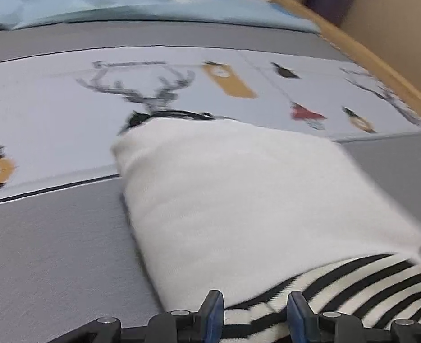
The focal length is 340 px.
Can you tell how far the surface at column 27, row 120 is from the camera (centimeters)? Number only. 37.2
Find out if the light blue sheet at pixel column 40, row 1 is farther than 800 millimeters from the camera No
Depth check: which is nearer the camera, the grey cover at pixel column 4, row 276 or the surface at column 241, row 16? grey cover at pixel column 4, row 276
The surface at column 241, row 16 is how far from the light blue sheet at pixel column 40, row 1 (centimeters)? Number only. 52.0
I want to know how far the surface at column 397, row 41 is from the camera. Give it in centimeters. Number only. 111.1
